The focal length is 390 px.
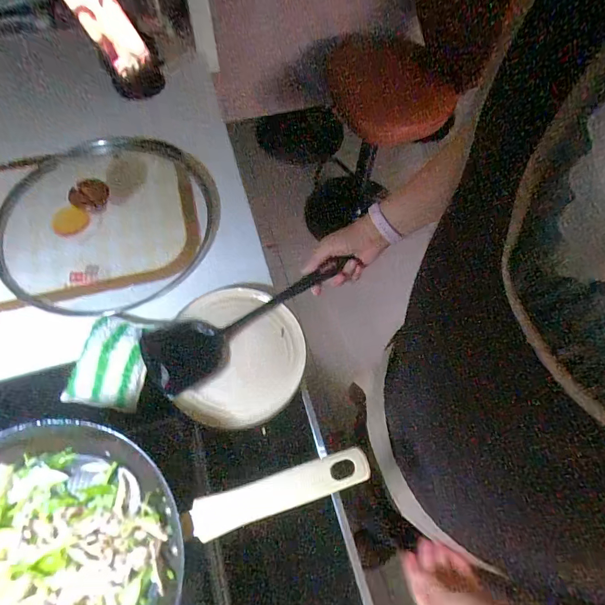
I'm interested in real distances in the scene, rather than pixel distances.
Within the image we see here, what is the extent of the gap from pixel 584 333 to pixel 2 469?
20.60 inches

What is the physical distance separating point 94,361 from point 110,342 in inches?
1.21

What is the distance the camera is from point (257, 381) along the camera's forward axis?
53.9 centimetres

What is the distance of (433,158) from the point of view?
47.4cm

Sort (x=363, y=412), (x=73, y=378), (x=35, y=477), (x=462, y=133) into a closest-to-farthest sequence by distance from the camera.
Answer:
(x=35, y=477) < (x=462, y=133) < (x=73, y=378) < (x=363, y=412)

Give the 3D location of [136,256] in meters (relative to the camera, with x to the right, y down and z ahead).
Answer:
(-0.270, -0.075, 0.636)

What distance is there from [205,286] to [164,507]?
32.7cm

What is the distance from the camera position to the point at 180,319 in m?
0.55

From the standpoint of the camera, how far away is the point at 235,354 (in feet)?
1.79

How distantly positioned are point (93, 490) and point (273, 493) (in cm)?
19.0

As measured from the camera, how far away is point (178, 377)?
0.51 metres

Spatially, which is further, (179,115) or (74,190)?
(179,115)

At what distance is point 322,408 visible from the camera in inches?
23.44

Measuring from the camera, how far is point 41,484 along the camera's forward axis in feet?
1.32

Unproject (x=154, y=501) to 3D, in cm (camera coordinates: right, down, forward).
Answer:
(-15.1, 20.3, 39.9)

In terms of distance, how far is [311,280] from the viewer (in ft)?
1.89

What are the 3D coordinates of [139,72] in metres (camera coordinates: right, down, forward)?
(-0.283, -0.400, 0.681)

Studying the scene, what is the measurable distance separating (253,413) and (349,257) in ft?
0.84

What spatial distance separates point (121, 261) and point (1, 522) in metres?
0.37

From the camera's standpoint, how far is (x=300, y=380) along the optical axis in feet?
1.79

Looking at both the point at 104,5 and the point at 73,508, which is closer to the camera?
the point at 73,508

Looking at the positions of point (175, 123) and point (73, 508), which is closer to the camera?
point (73, 508)

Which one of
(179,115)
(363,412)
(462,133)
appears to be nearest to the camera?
(462,133)
